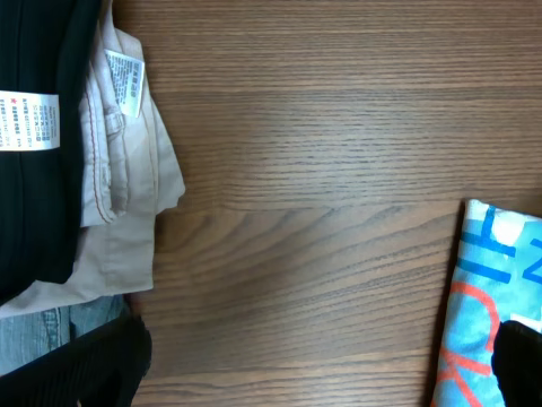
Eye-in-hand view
The gripper is lined up with the white tag at x=18, y=113 once it moves 5.3 in left and 1.5 in up.
The axial distance from the jaws to the white tag at x=18, y=113 is 3.6 in.
